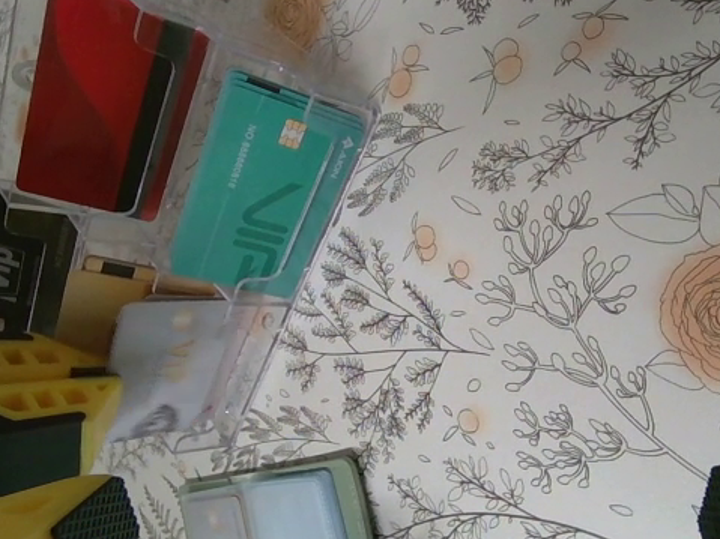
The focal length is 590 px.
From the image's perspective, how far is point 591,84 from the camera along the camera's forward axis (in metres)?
0.17

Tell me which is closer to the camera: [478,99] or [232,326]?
[478,99]

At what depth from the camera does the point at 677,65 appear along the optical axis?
154 mm

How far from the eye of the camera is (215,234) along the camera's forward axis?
24.9cm

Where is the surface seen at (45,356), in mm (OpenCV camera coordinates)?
(-132, 37, 258)

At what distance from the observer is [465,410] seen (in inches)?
8.28

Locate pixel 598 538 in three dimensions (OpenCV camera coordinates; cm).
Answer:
(7.5, 8.4, 17.6)

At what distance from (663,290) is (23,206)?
9.44 inches

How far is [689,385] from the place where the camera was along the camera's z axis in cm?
15.5

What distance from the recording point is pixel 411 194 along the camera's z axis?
224 mm

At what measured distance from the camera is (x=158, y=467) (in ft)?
1.26

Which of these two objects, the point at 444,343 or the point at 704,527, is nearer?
the point at 704,527

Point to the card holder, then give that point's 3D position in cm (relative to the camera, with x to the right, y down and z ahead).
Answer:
[358, 517], at (0.0, 10.4, 24.5)

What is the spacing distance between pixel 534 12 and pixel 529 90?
0.03 m

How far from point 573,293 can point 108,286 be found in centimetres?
19.5

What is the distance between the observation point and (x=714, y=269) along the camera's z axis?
0.491ft

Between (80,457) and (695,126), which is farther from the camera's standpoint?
(80,457)

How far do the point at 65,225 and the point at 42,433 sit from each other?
9.0cm

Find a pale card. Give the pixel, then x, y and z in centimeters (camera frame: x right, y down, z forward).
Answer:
[173, 356], at (-8.5, 4.0, 27.8)
